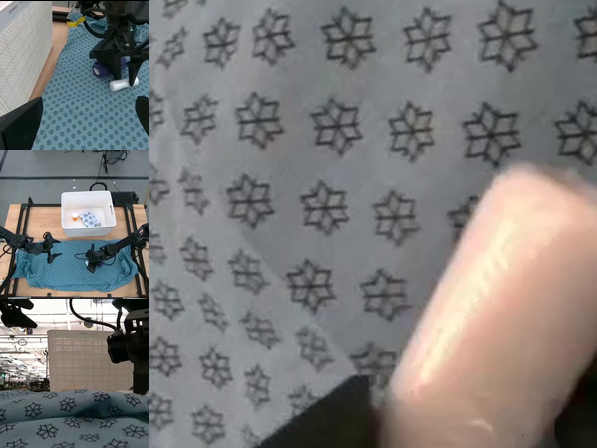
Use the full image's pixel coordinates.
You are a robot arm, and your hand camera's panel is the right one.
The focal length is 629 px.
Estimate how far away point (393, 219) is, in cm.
11.1
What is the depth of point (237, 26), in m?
0.12
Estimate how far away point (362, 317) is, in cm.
11.5
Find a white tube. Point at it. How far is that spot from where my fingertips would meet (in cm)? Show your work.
Where the fingertips would meet: at (464, 400), depth ≈ 10.9 cm
White tube: at (501, 360), depth ≈ 8.4 cm
Forward = object depth - fingertip depth = 8.4 - 10.9 = -2.5 cm
Right of the fingertips ≈ 0.3 cm
Down from the fingertips ≈ -1.0 cm
Straight-line distance = sqrt(forward^2 + right^2 + down^2) = sqrt((-2.5)^2 + 0.3^2 + (-1.0)^2) = 2.7 cm
